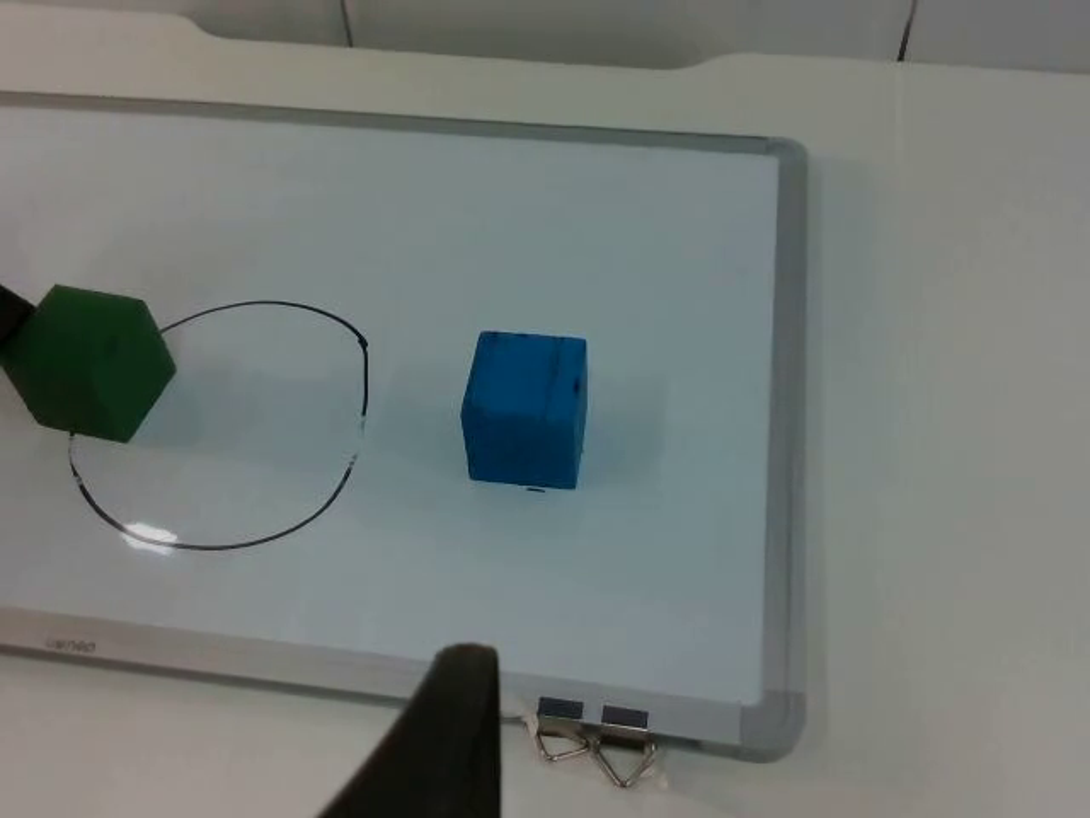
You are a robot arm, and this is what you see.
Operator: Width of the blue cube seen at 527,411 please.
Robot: I'd put it at 5.3 cm.
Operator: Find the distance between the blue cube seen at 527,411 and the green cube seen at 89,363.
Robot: Roughly 19.5 cm.
